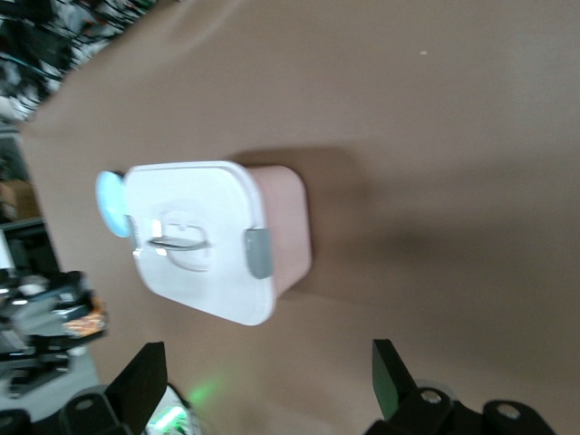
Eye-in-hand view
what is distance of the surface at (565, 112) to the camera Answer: I'd estimate 0.349 meters.
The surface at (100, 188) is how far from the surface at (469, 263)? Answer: 0.962 meters or so.
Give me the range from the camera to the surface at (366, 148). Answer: Somewhere near 0.489 meters.
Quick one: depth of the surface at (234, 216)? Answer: Somewhere near 0.459 meters.
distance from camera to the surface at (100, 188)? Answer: 0.996 meters from the camera.
